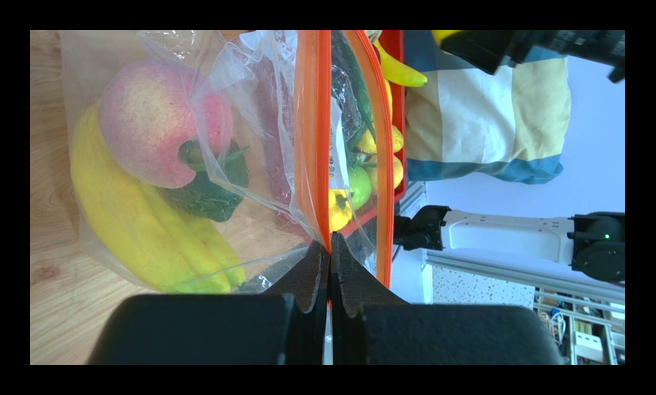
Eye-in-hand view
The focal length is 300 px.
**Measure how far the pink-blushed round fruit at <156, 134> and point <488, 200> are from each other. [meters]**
0.795

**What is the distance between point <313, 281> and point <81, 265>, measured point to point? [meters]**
0.255

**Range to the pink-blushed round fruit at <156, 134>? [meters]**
0.204

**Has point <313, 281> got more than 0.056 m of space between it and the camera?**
yes

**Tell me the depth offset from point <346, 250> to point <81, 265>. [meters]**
0.126

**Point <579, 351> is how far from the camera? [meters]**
3.465

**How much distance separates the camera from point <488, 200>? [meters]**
0.793

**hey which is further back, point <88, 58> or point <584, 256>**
point <584, 256>

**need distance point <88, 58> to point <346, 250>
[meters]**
0.265

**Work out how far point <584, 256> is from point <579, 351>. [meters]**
4.283

